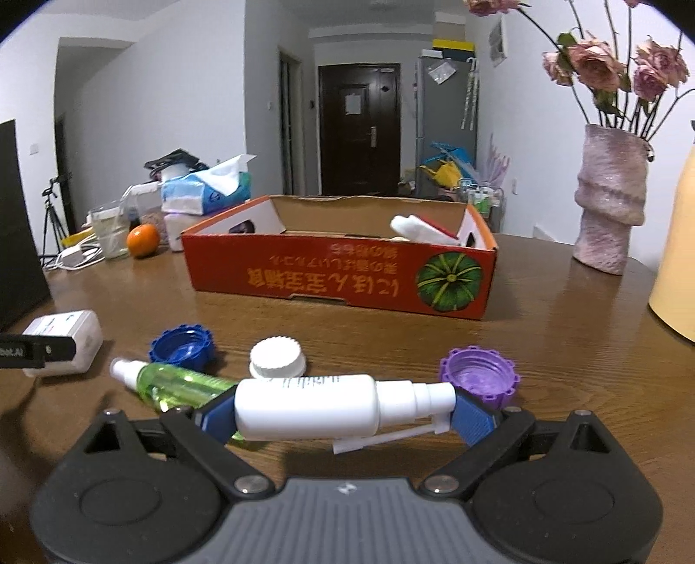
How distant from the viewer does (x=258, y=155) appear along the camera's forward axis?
267.0 centimetres

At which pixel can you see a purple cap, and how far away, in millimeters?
(480,375), 203 millimeters

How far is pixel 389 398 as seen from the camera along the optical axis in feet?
0.395

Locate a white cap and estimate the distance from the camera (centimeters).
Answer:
(278,358), 21.9 centimeters

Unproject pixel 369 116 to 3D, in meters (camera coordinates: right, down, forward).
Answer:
(0.285, -2.781, 3.966)

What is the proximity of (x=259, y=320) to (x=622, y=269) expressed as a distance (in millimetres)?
560

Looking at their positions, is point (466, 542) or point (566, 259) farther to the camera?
point (566, 259)

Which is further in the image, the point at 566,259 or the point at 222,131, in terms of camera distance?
the point at 222,131

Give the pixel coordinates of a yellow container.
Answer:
[678,243]

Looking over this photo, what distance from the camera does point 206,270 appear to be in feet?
1.090

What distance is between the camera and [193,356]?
214 millimetres

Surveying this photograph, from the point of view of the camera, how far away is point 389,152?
418.1 cm

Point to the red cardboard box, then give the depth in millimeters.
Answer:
[343, 278], 297 millimeters

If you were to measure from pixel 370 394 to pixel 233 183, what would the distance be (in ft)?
1.542

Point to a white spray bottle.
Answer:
(322,410)

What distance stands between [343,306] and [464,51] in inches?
124.12

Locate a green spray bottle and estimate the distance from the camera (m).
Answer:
(174, 384), 0.175 m

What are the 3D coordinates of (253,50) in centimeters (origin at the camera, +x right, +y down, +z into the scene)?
(-85.6, -235.3, 208.1)

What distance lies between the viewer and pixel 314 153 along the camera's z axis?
422.0cm

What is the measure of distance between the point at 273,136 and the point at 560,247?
3170mm

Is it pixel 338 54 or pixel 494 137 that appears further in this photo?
pixel 338 54

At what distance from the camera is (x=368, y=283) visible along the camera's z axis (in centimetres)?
29.4

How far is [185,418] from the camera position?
82 millimetres
